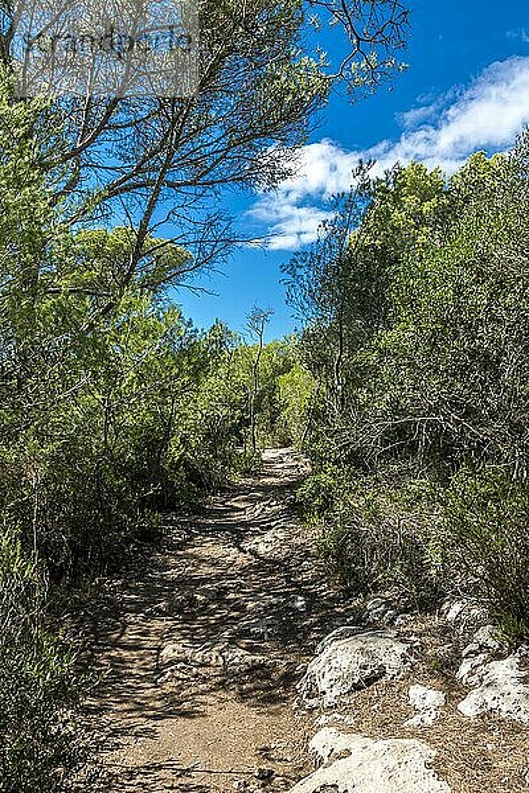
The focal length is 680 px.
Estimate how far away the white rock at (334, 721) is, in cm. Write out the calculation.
Edge pixels: (314, 720), (354, 719)
Actual span ~ 24.3 cm
Span in the image = sqrt((354 - 314)**2 + (720 - 719)**2) = 40 px
Distance from the camera = focal length * actual span / span in the image = 680 * 24.3 / 40 = 413.1 cm
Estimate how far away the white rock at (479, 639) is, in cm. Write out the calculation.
Edge pixels: (463, 651), (502, 651)
Actual span ~ 25.0 cm
Span in the image = 502 - 463 = 39 px
Distance from the camera = focal length * actual span / span in the image = 680 * 25.0 / 39 = 435.9 cm
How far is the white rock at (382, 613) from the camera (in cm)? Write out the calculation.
Edge pixels: (364, 612), (396, 612)
Actual span ~ 25.5 cm
Span in the image = 396 - 364 = 32 px
Distance from the camera = focal length * actual span / span in the image = 680 * 25.5 / 32 = 541.9 cm
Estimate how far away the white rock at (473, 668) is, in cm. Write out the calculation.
Edge pixels: (479, 654), (464, 685)
Actual span ~ 21.3 cm
Span in the image = sqrt((479 - 464)**2 + (685 - 654)**2) = 34 px
Distance from the camera = focal length * actual span / span in the image = 680 * 21.3 / 34 = 426.0 cm
